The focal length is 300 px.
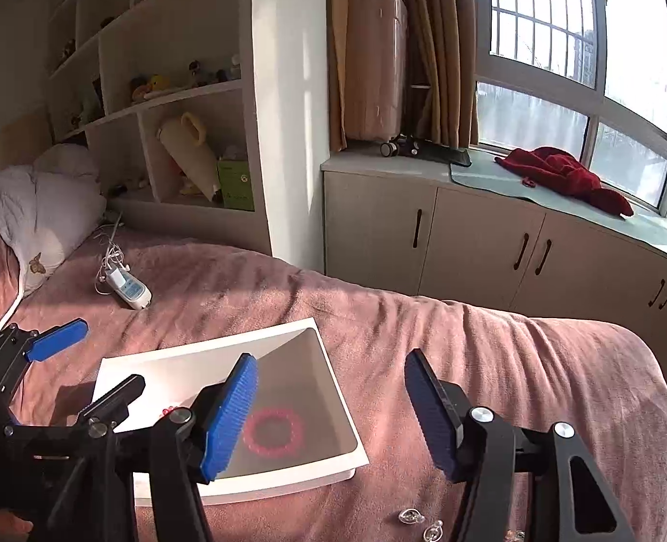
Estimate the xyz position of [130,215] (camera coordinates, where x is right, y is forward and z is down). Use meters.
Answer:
(-0.660, 0.798, -0.186)

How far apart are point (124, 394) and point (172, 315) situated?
1.278 feet

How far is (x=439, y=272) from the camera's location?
960 mm

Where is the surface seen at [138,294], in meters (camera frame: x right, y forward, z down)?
(-0.396, 0.513, 0.045)

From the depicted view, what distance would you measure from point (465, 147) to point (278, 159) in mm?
868

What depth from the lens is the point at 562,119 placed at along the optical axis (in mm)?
975

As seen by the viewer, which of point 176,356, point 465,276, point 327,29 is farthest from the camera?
point 465,276

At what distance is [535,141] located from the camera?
1102 mm

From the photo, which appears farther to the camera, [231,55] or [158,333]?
[231,55]

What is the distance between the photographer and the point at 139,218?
31.11 inches

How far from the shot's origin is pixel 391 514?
0.763 feet

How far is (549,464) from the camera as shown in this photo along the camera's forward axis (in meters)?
0.06

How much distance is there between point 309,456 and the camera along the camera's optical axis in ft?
0.97

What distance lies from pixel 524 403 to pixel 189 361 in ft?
1.42

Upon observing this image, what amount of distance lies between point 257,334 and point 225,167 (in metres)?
0.43

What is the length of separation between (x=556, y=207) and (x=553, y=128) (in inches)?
27.75

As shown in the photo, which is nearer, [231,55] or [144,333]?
[144,333]

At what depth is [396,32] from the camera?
29.20 inches

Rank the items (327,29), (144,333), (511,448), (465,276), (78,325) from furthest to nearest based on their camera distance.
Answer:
1. (465,276)
2. (327,29)
3. (144,333)
4. (78,325)
5. (511,448)

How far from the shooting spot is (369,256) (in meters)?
1.03

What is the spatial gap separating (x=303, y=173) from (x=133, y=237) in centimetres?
51.9

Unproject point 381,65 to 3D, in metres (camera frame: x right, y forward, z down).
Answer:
(0.160, 0.813, -0.684)

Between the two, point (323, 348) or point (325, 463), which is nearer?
point (325, 463)
